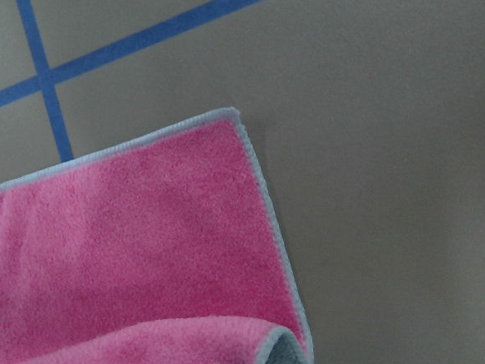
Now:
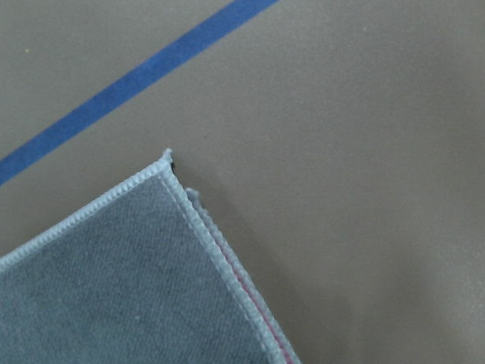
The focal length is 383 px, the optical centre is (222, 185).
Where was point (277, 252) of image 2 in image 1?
[294, 240]
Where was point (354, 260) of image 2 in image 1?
[348, 259]
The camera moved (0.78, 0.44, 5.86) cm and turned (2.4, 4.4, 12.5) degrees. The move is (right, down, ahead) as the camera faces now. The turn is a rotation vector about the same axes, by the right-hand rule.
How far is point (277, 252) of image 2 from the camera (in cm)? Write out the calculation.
In image 1: (294, 240)
Lens distortion: small
Corrected for the turn = (294, 240) rotated by (-2.4, -4.4, -12.5) degrees = (276, 242)
Parallax in y = 242 − 252 = -10 px
Pixels from centre = 242 − 185 = 57 px
Depth = (focal length × move down − pixels from centre × move ahead) / parallax = (383 × 0.44 − 57 × 5.86) / (-10) = (168.52 − 334.02) / (-10) = -165.5 / (-10) = 16.6 cm
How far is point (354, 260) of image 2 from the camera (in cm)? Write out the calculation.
In image 1: (348, 259)
Lens distortion: small
Corrected for the turn = (348, 259) rotated by (-2.4, -4.4, -12.5) degrees = (332, 248)
Parallax in x = 332 − 354 = -22 px
Pixels from centre = 332 − 222 = 110 px
Depth = (focal length × move right − pixels from centre × move ahead) / parallax = (383 × 0.78 − 110 × 5.86) / (-22) = (298.74 − 644.6) / (-22) = -345.86 / (-22) = 15.7 cm
